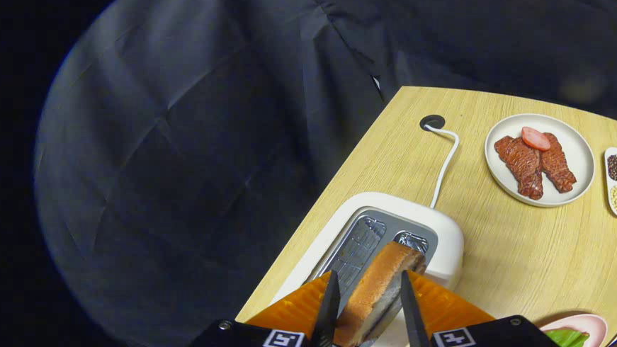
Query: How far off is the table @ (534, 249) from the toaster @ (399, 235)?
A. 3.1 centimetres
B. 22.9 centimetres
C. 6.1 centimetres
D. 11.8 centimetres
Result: B
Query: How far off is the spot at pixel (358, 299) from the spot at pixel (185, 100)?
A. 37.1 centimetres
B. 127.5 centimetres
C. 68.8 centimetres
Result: C
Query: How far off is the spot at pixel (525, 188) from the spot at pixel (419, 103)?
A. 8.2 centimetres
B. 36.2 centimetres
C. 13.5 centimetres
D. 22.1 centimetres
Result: B
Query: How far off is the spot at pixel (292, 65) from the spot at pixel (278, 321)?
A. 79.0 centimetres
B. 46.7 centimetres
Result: A
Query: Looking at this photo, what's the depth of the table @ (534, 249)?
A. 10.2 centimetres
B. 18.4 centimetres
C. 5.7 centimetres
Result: B
